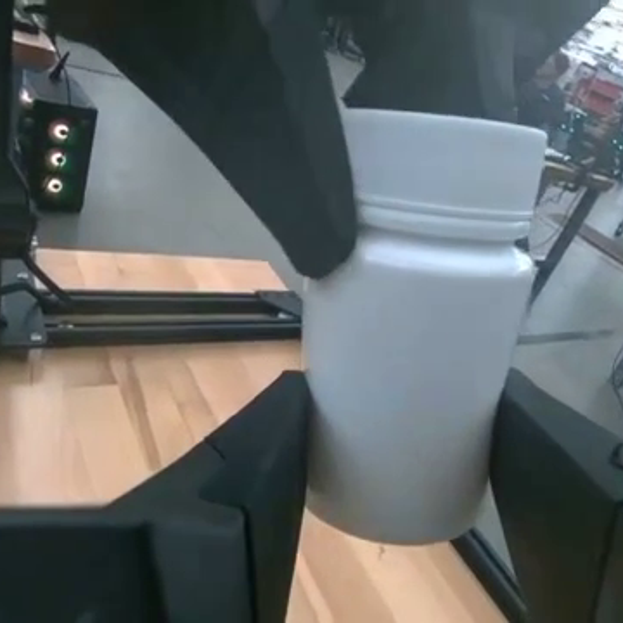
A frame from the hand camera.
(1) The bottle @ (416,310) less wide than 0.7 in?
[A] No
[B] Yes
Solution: A
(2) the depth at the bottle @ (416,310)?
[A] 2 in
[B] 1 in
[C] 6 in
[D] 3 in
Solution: D
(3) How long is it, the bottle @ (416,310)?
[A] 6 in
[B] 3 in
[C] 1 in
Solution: B
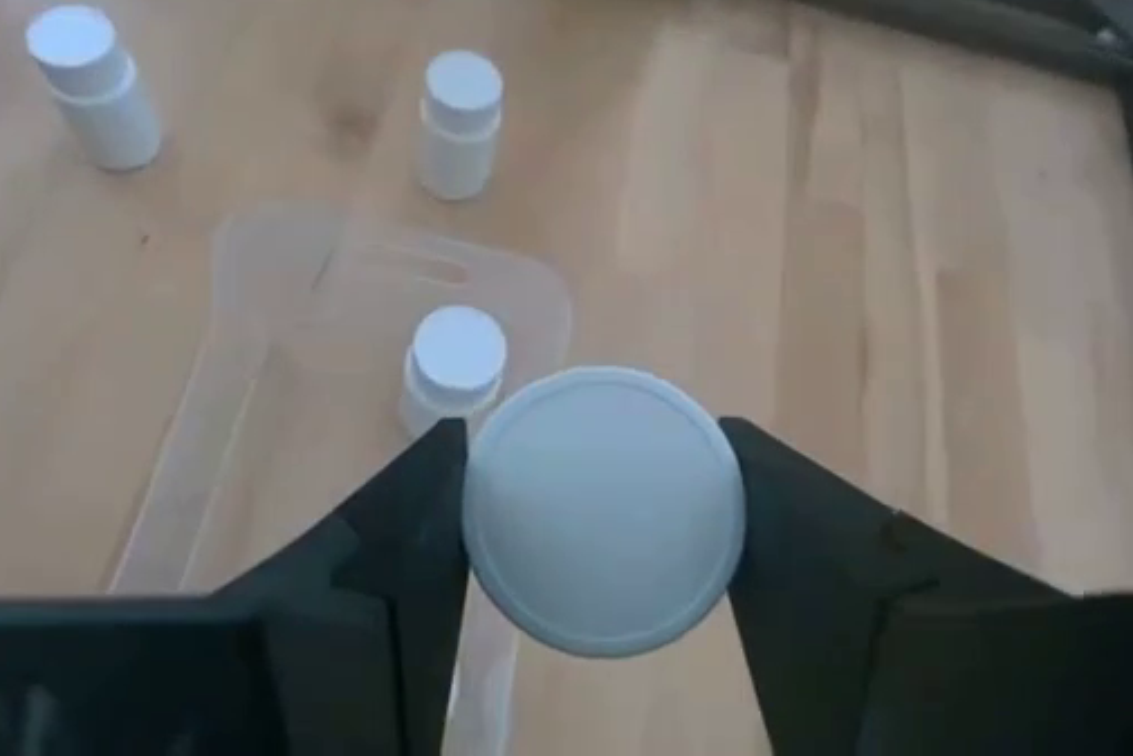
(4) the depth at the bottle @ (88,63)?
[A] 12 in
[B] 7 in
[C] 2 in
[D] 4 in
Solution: A
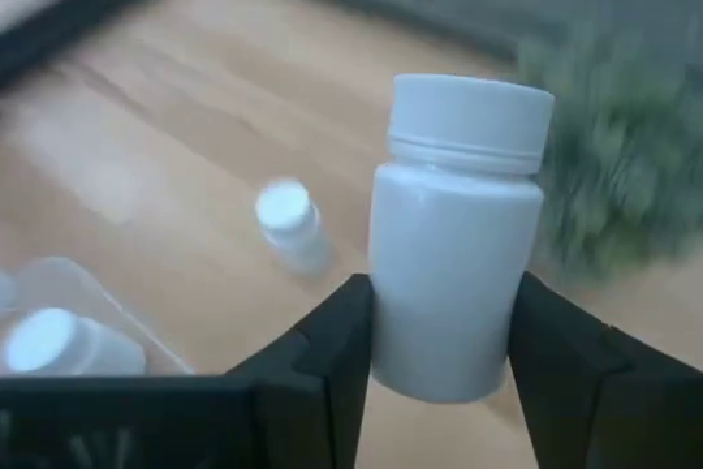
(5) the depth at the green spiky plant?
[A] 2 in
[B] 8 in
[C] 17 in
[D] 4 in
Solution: B
